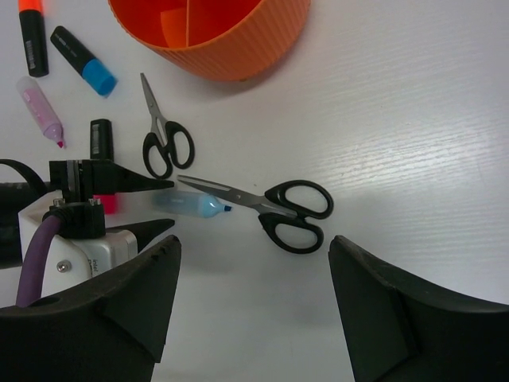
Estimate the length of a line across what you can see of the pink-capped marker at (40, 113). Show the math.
True size ≈ 2.5 cm
Edge pixels: (33, 118), (52, 107)
Apparent size = √((52 − 33)² + (118 − 107)²) = 22 px
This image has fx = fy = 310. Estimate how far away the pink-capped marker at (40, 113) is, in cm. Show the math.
Depth = focal length × true size / apparent size = 310 × 2.5 / 22 = 35.2 cm
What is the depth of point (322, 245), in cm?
27.3
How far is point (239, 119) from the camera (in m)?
0.296
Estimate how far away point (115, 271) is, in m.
0.099
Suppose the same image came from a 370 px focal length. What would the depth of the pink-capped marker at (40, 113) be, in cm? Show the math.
Depth = focal length × true size / apparent size = 370 × 2.5 / 22 = 42.0 cm
